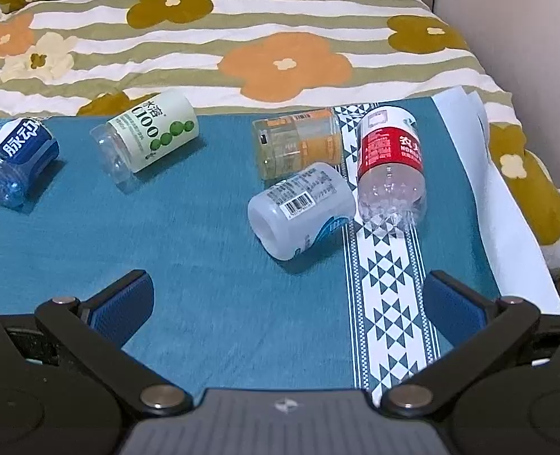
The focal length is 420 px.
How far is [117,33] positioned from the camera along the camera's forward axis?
3.352ft

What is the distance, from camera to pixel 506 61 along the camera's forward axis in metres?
0.962

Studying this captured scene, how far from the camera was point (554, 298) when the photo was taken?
0.277 m

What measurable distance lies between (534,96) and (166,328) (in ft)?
3.251

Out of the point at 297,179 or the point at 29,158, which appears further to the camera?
the point at 29,158

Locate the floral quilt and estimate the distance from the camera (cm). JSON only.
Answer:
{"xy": [279, 53], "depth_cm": 91.8}

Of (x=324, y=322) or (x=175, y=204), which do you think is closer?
(x=324, y=322)

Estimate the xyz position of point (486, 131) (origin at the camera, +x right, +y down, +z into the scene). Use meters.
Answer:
(0.225, -0.099, 0.408)

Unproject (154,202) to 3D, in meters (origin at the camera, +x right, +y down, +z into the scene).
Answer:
(-0.127, -0.024, 0.414)

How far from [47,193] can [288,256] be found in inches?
11.15

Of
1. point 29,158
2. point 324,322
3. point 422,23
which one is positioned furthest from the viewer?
point 422,23

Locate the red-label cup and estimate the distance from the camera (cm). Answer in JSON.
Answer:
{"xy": [390, 172], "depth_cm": 36.0}

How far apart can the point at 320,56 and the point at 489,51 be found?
544mm

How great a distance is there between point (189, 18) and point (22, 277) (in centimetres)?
90.9

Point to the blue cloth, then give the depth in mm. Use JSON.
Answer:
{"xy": [177, 257], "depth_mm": 376}

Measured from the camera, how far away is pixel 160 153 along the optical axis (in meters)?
0.424

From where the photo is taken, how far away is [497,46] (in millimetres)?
990

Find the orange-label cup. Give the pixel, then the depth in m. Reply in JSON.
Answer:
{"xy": [298, 149], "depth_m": 0.395}

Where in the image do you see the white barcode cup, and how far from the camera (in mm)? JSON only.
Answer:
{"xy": [301, 209], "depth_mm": 335}

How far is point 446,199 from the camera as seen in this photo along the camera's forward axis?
0.410 metres

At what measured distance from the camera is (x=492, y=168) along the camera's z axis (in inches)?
14.05

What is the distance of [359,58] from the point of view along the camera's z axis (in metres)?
0.902
